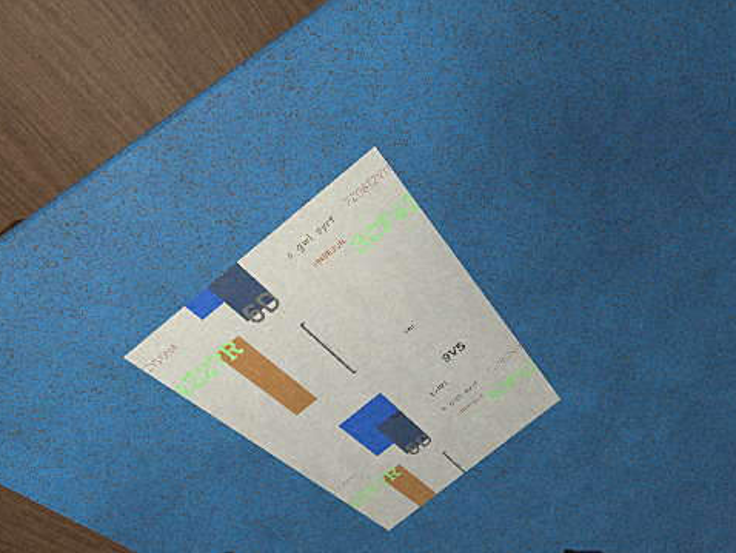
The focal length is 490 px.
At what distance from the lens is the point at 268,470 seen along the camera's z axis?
39.6cm

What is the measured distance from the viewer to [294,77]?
11.10 inches

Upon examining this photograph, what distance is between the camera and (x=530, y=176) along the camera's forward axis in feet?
1.113

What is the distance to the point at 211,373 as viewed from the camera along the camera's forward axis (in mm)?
347

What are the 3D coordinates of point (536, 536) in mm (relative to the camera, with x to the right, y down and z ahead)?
(194, 300, 531)

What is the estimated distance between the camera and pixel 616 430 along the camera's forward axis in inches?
19.05

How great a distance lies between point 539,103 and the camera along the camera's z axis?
1.046 ft

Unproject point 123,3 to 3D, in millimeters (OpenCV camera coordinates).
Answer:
(-368, -412, 808)

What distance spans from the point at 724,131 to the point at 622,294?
0.474 ft

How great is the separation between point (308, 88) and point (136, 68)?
691mm

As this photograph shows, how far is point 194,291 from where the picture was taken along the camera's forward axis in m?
0.320

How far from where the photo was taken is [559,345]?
41.4 centimetres

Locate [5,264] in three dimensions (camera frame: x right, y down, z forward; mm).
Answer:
(-199, -6, 289)

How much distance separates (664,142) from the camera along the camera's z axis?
0.352 meters
